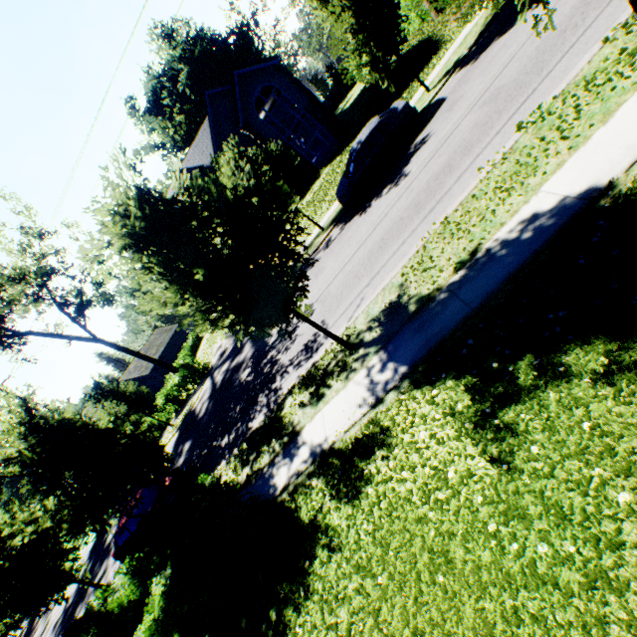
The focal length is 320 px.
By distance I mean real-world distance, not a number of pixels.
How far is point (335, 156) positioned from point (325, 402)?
22475 millimetres

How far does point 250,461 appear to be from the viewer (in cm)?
959

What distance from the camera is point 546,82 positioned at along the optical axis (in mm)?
7465

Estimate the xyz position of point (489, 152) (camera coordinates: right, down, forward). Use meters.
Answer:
(4.24, -4.12, 7.92)

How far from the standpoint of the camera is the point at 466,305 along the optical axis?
18.5 feet

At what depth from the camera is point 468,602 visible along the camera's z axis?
309cm

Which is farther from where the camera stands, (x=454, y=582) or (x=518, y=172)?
(x=518, y=172)

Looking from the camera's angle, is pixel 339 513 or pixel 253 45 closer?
pixel 339 513

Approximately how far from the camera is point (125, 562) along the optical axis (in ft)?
27.1

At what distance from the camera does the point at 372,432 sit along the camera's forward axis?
19.1 ft

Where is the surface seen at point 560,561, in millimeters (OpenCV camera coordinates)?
(2063, 2071, 2711)

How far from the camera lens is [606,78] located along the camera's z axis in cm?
568

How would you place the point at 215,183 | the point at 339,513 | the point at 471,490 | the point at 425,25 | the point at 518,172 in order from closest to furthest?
the point at 471,490, the point at 339,513, the point at 518,172, the point at 425,25, the point at 215,183

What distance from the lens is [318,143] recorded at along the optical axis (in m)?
42.1

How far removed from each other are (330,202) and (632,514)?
20.1 metres

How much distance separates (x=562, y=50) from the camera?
762cm

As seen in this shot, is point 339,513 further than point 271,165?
No

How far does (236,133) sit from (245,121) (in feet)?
17.3

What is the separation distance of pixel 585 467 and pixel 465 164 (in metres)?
8.03

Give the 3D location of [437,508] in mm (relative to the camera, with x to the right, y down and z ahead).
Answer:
(1476, 2352, 3951)

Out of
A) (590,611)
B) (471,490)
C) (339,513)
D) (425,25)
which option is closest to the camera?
(590,611)

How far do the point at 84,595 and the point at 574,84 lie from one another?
3142 cm

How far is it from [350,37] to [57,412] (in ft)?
57.2
